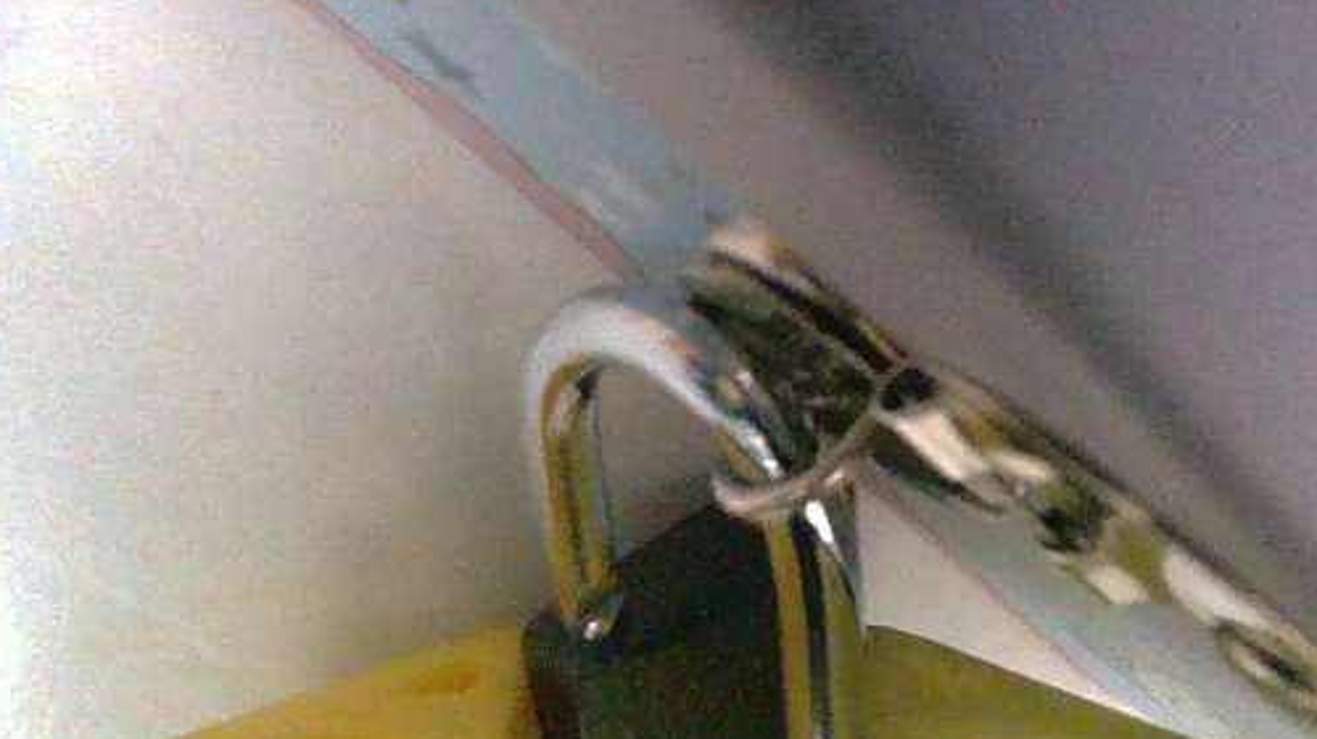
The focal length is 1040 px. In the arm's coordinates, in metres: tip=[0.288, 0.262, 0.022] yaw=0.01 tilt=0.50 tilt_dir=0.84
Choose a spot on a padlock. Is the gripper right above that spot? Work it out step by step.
Padlock: at (682, 732)
Going straight down, the gripper lands at: (695, 679)
Offset right in the image ~ -0.005 m
Offset up in the image ~ 0.001 m
Image right, in the arm's axes = (cos(yaw), sin(yaw)) = (cos(0.01), sin(0.01)) = (1.000, 0.010)
Image up, in the arm's axes = (-sin(yaw), cos(yaw)) = (-0.010, 1.000)
Move = offset right * image right + offset up * image up = -0.005 * (1.000, 0.010) + 0.001 * (-0.010, 1.000) = (-0.005, 0.001) m
New position = tip + move = (0.288, 0.262) + (-0.005, 0.001) = (0.283, 0.263) m
Length of the move = sqrt((-0.005)**2 + 0.001**2) = 0.005 m
Lined up (within 0.02 m)? 0.005 < 0.02, so yes
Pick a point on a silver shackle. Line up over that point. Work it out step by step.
Silver shackle: at (568, 405)
Going straight down, the gripper lands at: (695, 679)
Offset right in the image ~ -0.015 m
Offset up in the image ~ 0.028 m
Image right, in the arm's axes = (cos(yaw), sin(yaw)) = (cos(0.01), sin(0.01)) = (1.000, 0.010)
Image up, in the arm's axes = (-sin(yaw), cos(yaw)) = (-0.010, 1.000)
Move = offset right * image right + offset up * image up = -0.015 * (1.000, 0.010) + 0.028 * (-0.010, 1.000) = (-0.015, 0.028) m
New position = tip + move = (0.288, 0.262) + (-0.015, 0.028) = (0.273, 0.290) m
Length of the move = sqrt((-0.015)**2 + 0.028**2) = 0.032 m
Lined up before moving (within 0.02 m)? 0.032 >= 0.02, so no
